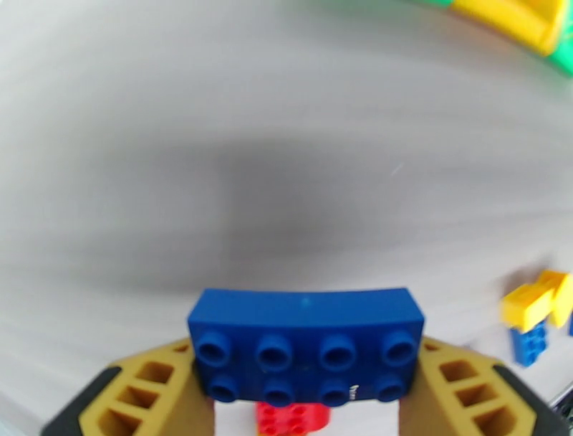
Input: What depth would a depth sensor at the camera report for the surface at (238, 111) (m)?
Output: Roughly 0.161 metres
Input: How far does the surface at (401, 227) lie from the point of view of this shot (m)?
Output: Roughly 0.170 metres
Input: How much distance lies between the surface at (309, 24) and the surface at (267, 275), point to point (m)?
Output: Roughly 0.158 metres
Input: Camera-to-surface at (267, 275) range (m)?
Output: Roughly 0.159 metres
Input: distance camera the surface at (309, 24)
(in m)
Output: Roughly 0.168 metres
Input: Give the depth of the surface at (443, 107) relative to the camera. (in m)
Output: Roughly 0.177 metres
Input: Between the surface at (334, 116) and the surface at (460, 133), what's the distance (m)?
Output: Roughly 0.090 metres
